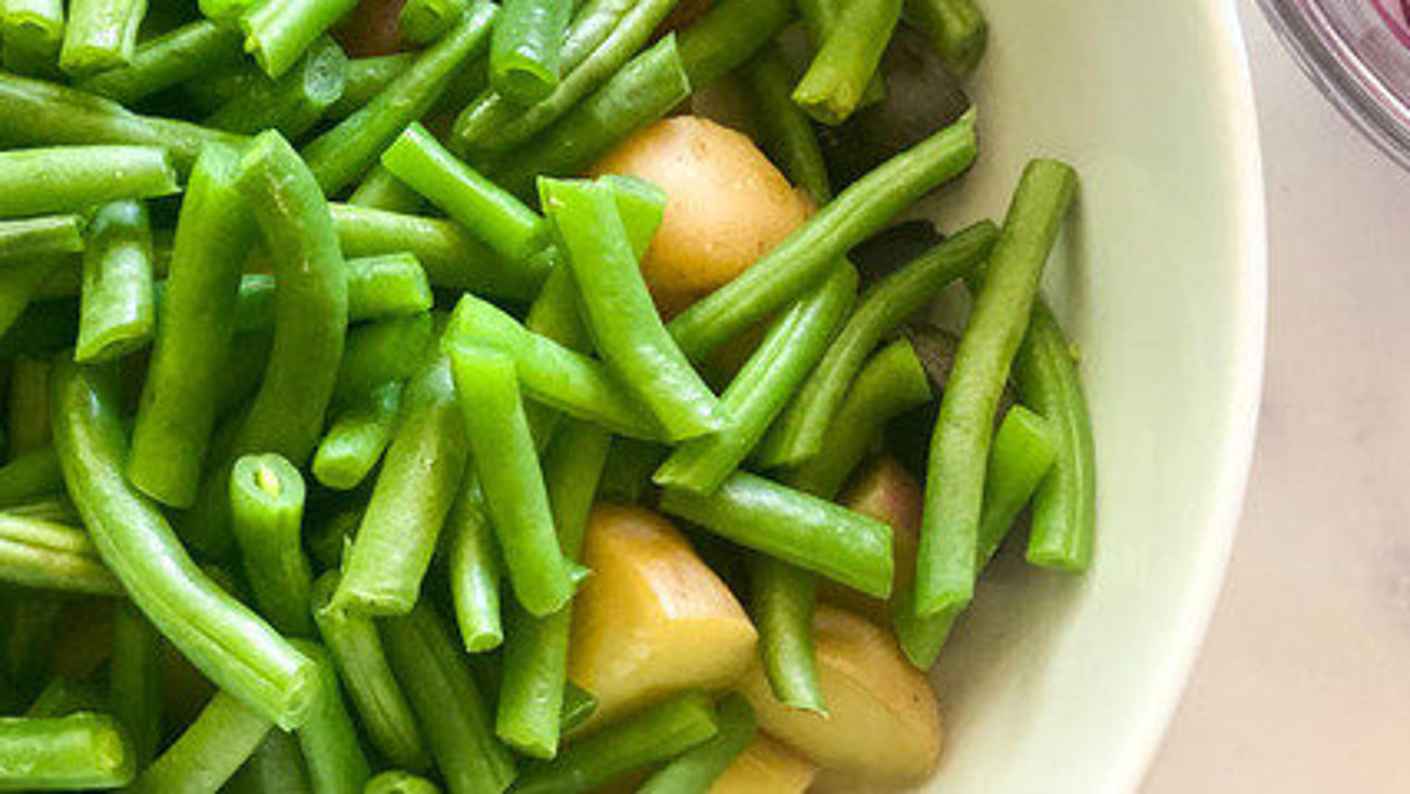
### Camera distance of the green bean at (984, 388)?
A: 0.253 metres B: 0.391 metres
B

### how long the green bean at (984, 388) is?
A: 0.058 metres B: 0.127 metres
A

